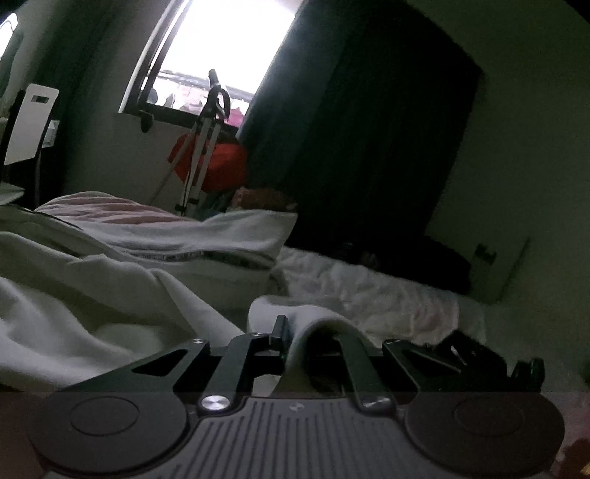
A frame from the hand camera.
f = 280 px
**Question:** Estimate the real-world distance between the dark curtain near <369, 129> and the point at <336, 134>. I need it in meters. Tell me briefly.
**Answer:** approx 0.24 metres

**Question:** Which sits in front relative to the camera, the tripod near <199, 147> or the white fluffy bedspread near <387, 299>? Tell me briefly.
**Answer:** Should be the white fluffy bedspread.

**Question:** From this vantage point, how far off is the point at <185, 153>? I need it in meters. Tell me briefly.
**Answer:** That's 1.13 metres.

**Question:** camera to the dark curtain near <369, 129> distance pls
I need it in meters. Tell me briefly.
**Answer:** Its depth is about 1.60 metres.

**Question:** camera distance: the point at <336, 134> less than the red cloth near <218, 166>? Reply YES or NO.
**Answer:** NO

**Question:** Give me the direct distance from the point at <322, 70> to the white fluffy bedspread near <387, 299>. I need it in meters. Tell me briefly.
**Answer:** They're about 1.38 metres apart.

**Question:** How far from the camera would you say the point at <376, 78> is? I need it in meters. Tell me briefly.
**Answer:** It's roughly 1.48 metres from the lens.

